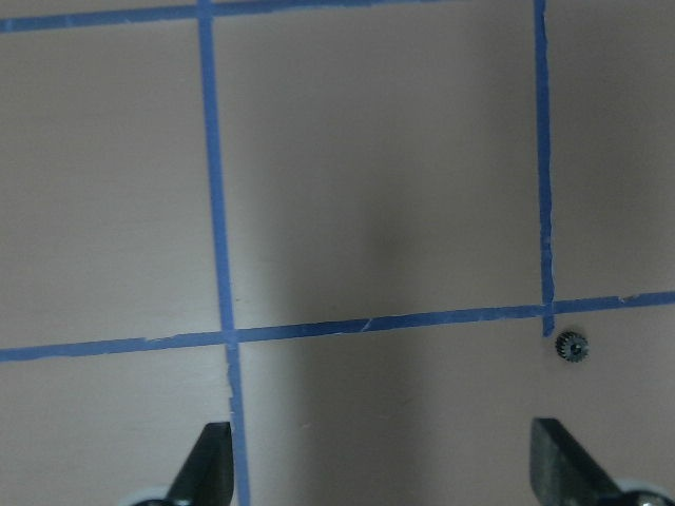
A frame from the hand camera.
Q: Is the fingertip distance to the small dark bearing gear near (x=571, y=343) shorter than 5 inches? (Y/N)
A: N.
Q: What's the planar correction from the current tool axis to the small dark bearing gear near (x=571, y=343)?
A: 6.4 inches right / 1.4 inches down.
